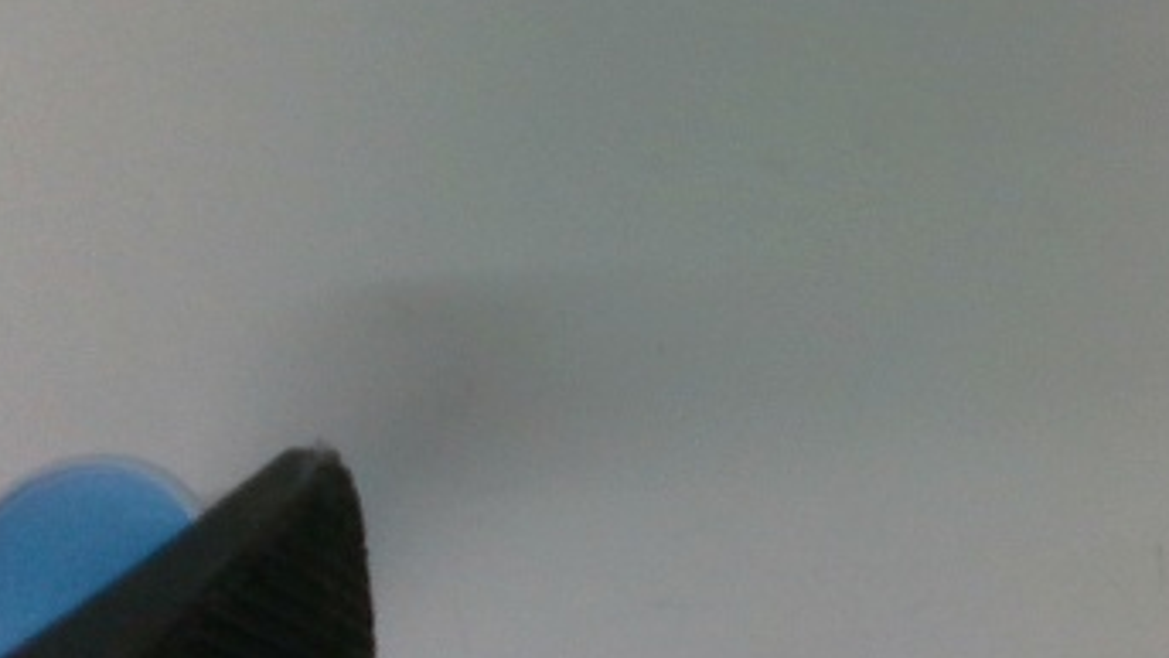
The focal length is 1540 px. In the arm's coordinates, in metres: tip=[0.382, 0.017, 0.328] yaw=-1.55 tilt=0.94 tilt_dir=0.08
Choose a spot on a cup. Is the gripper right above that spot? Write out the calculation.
Cup: pixel (49, 564)
Going straight down, the gripper lands: below the picture
Error right in the picture ≈ -0.209 m
Error up in the picture ≈ 0.096 m
Picture right, in the arm's axes = (cos(yaw), sin(yaw)) = (cos(-1.55), sin(-1.55)) = (0.021, -1.000)
Picture up, in the arm's axes = (-sin(yaw), cos(yaw)) = (1.000, 0.021)
Move = error right × picture right + error up × picture up = -0.209 × (0.021, -1.000) + 0.096 × (1.000, 0.021) = (0.092, 0.211) m
New position = tip + move = (0.382, 0.017) + (0.092, 0.211) = (0.474, 0.228) m
Length of the move = √(0.092² + 0.211²) = 0.230 m
Lined up (within 0.02 m)? 0.230 ≥ 0.02, so no
